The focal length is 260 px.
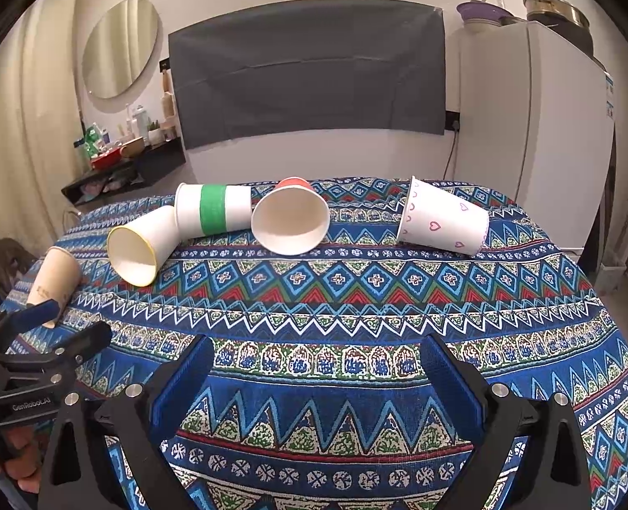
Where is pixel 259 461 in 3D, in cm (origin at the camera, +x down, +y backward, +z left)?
(11.5, -10.7, 3.0)

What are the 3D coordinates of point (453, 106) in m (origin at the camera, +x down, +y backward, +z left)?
(-0.634, -0.836, -0.587)

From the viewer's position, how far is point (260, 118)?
3.061 feet

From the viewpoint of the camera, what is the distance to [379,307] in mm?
200

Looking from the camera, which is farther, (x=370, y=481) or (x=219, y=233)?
(x=219, y=233)

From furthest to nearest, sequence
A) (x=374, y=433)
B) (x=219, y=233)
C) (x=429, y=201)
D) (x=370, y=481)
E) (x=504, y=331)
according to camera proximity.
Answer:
(x=219, y=233) → (x=429, y=201) → (x=504, y=331) → (x=374, y=433) → (x=370, y=481)

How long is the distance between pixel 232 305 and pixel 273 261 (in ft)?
0.22

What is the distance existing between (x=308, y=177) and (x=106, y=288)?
957 millimetres

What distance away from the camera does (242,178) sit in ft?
3.61

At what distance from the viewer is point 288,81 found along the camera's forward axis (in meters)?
0.84

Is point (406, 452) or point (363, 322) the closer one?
point (406, 452)

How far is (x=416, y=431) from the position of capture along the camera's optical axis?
0.12m

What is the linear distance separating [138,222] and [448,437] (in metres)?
0.32

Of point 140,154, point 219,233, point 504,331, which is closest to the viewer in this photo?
point 504,331

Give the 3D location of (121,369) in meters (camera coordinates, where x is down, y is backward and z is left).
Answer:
(0.093, -0.151, 0.159)

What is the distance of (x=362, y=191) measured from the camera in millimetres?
392

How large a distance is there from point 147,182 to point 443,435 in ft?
3.59

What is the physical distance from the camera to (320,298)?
0.21 meters

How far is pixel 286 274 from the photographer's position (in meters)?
0.24

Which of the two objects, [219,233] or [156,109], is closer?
[219,233]

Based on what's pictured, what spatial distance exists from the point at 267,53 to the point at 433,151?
803mm

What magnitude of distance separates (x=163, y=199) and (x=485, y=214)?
52.8 centimetres

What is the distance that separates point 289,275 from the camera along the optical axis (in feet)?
0.78
